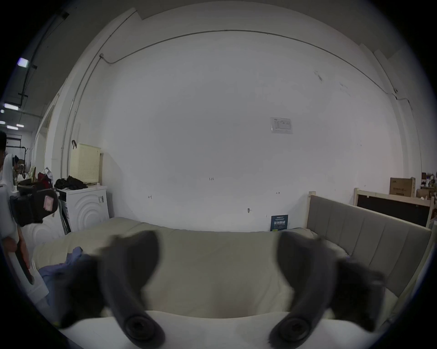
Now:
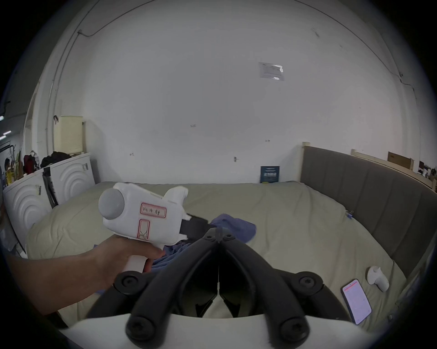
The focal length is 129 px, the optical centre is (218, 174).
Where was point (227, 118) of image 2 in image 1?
[242, 173]
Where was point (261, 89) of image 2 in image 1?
[273, 144]
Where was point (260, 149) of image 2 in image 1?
[271, 201]
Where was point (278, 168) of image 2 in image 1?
[286, 216]
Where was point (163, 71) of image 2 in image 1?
[184, 121]
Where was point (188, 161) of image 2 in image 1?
[205, 210]
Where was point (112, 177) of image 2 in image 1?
[128, 214]
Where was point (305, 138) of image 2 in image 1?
[311, 187]
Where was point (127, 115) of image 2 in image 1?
[147, 158]
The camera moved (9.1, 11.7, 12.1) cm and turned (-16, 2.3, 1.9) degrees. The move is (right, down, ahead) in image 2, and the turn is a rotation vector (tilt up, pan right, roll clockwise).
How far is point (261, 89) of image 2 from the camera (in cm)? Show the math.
In image 1: (273, 144)
Lens distortion: too large to triangulate
Depth ≈ 86.8 cm
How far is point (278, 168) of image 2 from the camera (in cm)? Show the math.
In image 1: (286, 216)
Lens distortion: too large to triangulate
Depth ≈ 104.8 cm
